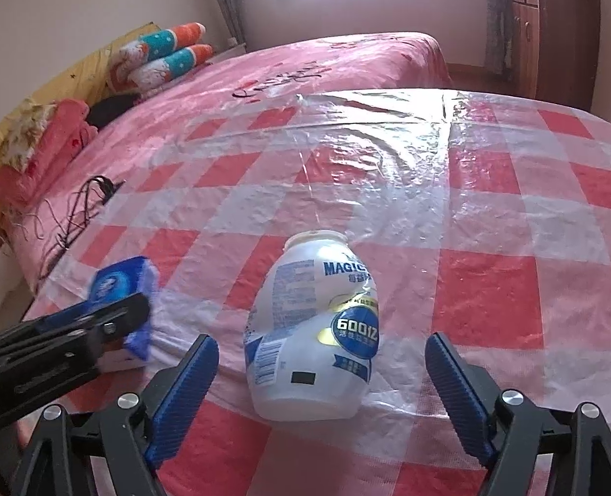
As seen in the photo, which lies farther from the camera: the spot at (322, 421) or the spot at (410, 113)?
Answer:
the spot at (410, 113)
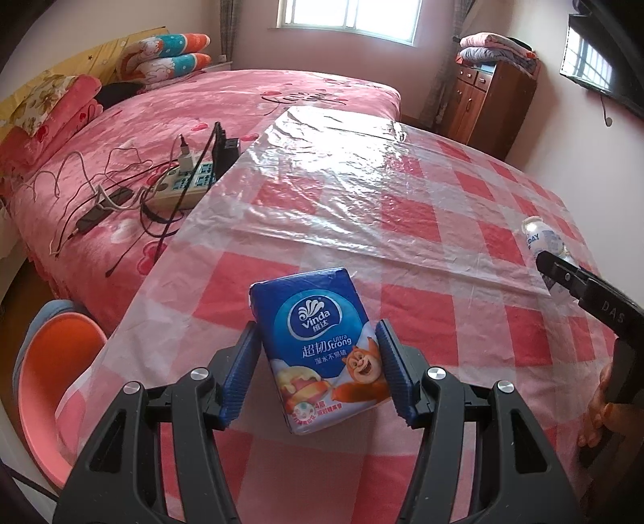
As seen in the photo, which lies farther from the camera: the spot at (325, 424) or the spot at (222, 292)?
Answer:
the spot at (222, 292)
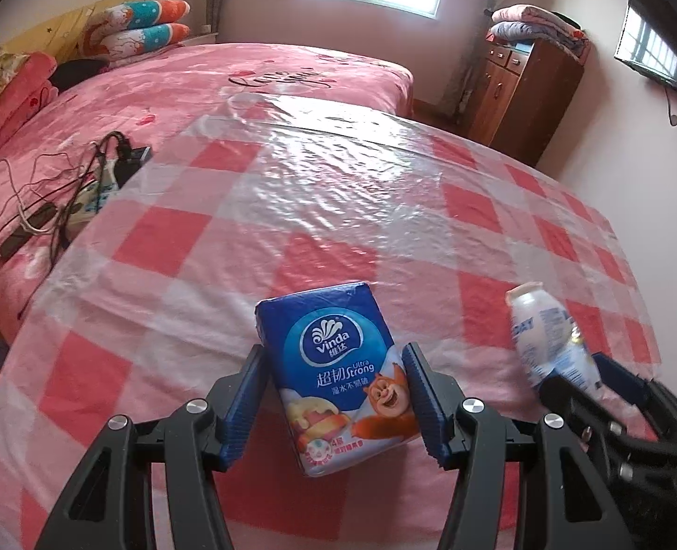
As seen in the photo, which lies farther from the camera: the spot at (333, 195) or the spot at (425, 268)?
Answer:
the spot at (333, 195)
